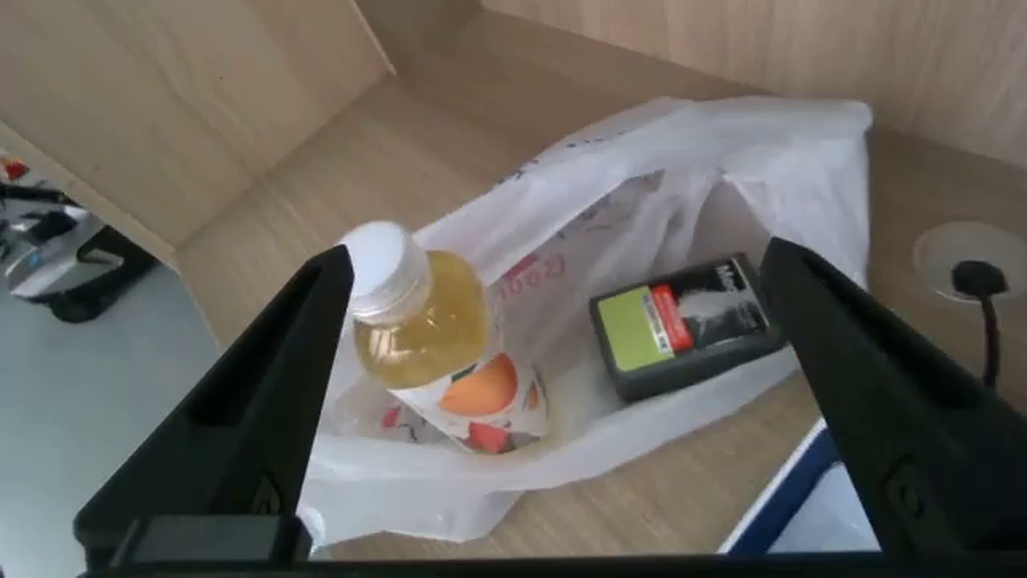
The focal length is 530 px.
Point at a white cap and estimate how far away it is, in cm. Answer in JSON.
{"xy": [387, 254], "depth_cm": 22.0}
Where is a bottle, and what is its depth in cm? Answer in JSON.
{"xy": [434, 352], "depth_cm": 23.6}
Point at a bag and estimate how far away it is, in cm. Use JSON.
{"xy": [668, 190], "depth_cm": 35.7}
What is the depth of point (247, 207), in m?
0.542
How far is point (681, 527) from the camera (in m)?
0.269
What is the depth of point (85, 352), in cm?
157.0
